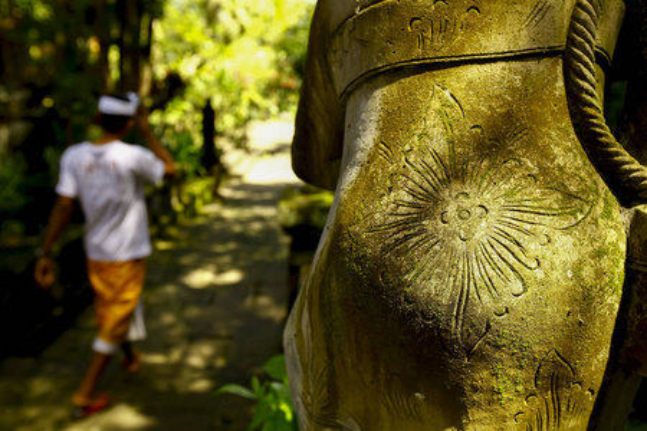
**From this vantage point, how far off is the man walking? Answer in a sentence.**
The depth of the man walking is 4.72m.

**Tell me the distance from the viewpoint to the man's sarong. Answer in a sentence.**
From the viewpoint of this photo, the man's sarong is 4.81m away.

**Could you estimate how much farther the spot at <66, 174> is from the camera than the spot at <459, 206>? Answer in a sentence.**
How much farther the spot at <66, 174> is than the spot at <459, 206> from the camera: 1.98m.

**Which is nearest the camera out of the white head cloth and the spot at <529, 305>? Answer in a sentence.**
Of the white head cloth and the spot at <529, 305>, the camera is closer to the spot at <529, 305>.

